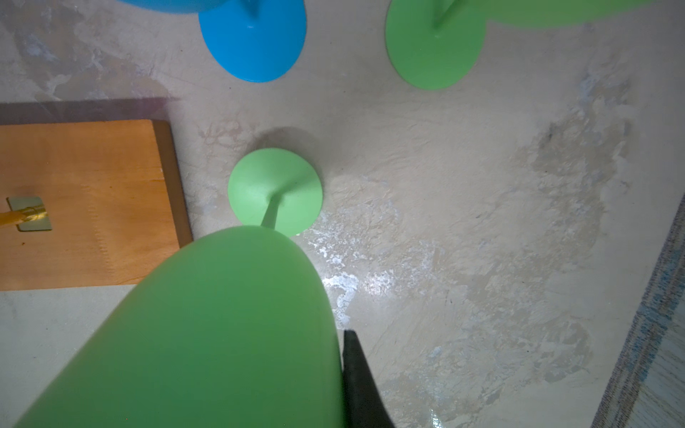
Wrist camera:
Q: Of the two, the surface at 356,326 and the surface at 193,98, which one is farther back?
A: the surface at 356,326
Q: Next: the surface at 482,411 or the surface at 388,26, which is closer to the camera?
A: the surface at 388,26
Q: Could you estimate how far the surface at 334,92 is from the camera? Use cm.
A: about 18.7 cm
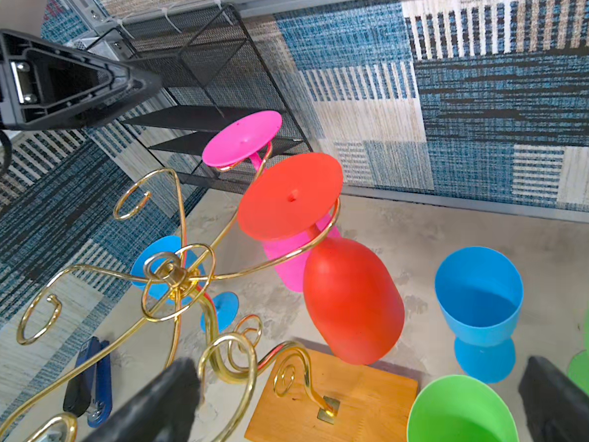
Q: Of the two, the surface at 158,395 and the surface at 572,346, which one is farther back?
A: the surface at 572,346
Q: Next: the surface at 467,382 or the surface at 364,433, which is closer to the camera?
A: the surface at 467,382
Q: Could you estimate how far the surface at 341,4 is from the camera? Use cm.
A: about 45.0 cm
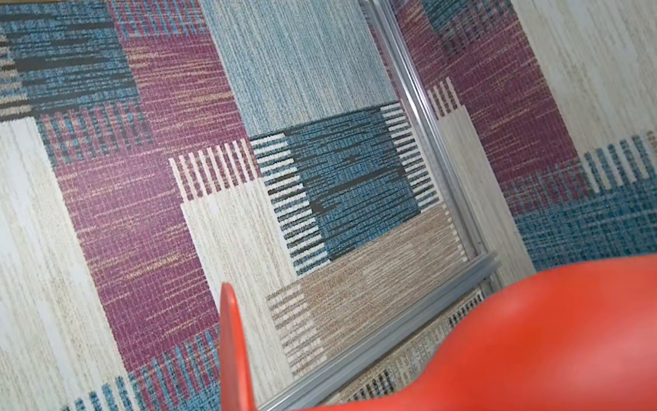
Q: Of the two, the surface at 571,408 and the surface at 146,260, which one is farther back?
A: the surface at 146,260
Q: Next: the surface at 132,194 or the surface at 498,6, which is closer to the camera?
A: the surface at 132,194
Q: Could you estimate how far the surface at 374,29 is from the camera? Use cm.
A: about 88.1 cm
